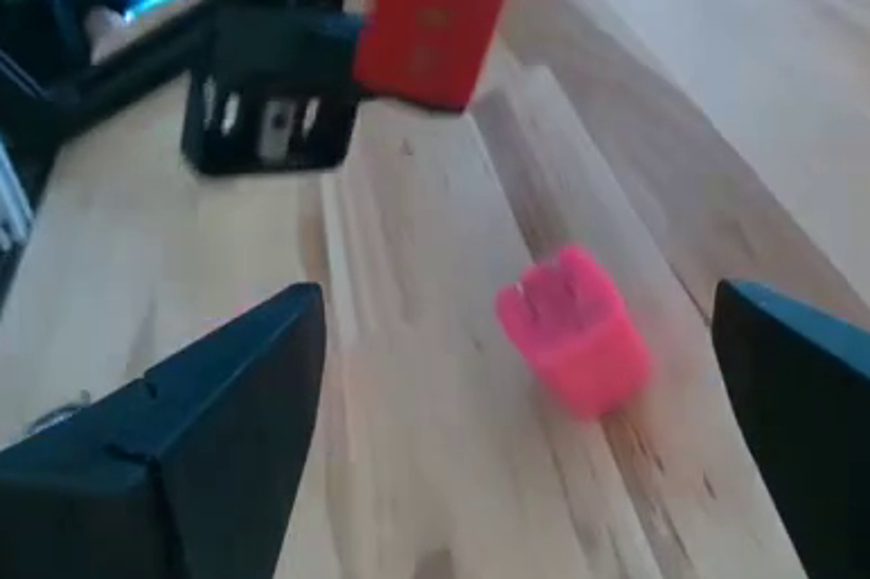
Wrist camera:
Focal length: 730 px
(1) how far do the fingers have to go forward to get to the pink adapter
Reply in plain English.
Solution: 9.1 centimeters or so.
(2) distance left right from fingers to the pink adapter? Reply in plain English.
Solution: Best guess: 1.8 centimeters right.
